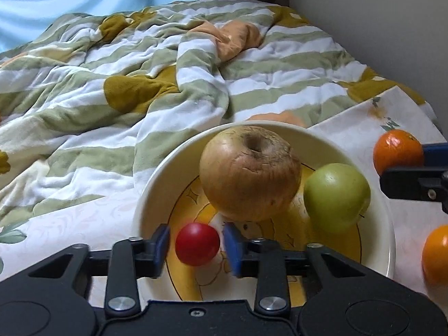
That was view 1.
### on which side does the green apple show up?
right

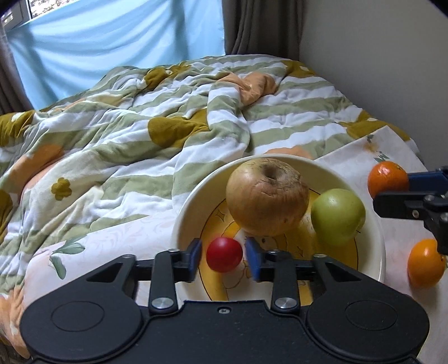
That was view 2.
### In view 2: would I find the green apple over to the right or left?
right

